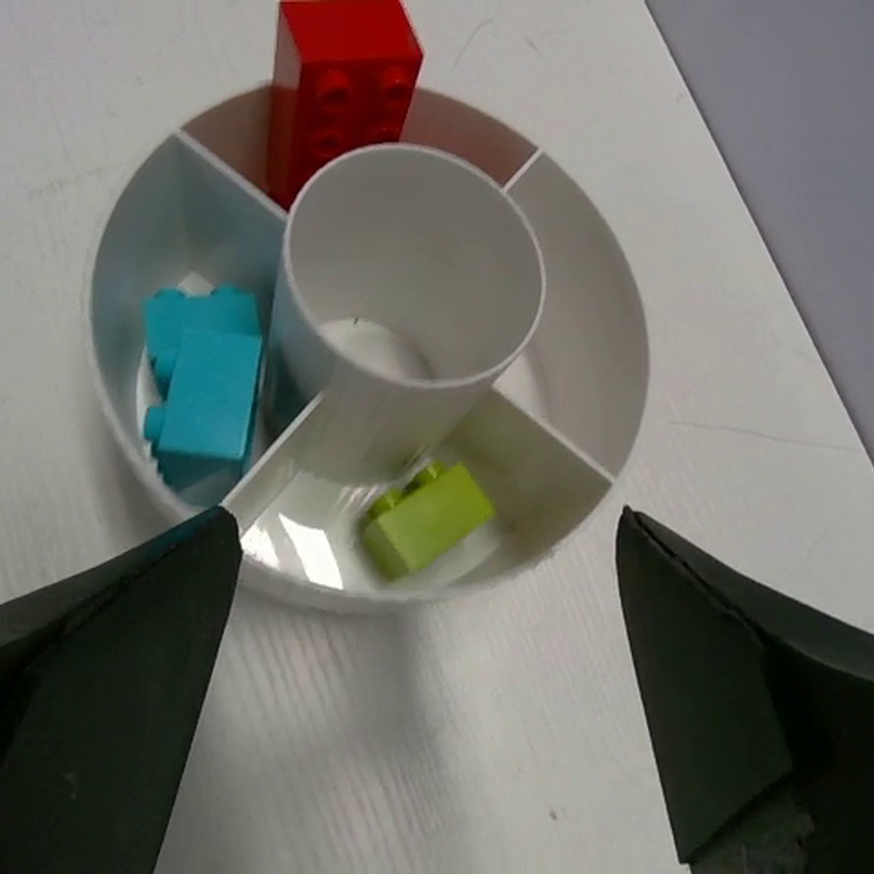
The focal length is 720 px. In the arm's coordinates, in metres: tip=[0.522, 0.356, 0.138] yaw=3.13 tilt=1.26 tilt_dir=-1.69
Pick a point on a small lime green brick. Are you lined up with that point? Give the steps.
Small lime green brick: at (425, 518)
Going straight down, the gripper lands at: (343, 595)
Gap right in the image ≈ 0.015 m
Gap up in the image ≈ 0.016 m
Image right, in the arm's axes = (cos(yaw), sin(yaw)) = (cos(3.13), sin(3.13)) = (-1.000, 0.012)
Image up, in the arm's axes = (-sin(yaw), cos(yaw)) = (-0.012, -1.000)
Move = gap right * image right + gap up * image up = 0.015 * (-1.000, 0.012) + 0.016 * (-0.012, -1.000) = (-0.015, -0.016) m
Goal = tip + move = (0.522, 0.356) + (-0.015, -0.016) = (0.507, 0.340) m
Length of the move = sqrt((-0.015)^2 + (-0.016)^2) = 0.022 m
Lined up (within 0.02 m)? 0.022 >= 0.02, so no
